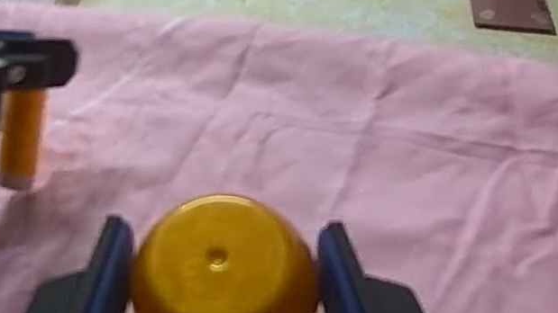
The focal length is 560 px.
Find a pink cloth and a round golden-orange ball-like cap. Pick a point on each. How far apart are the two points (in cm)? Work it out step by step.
Pink cloth: pixel (528, 188), depth ≈ 18.1 cm
Round golden-orange ball-like cap: pixel (223, 300), depth ≈ 10.4 cm
Difference in the image plane ≈ 11.3 cm
Depth difference = 18.1 - 10.4 = 7.7 cm
Straight-line distance = √(difference in the image plane² + depth difference²) = √(11.3² + 7.7²) = 13.7 cm
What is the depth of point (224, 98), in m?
0.247
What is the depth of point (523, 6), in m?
1.534
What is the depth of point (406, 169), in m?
0.200
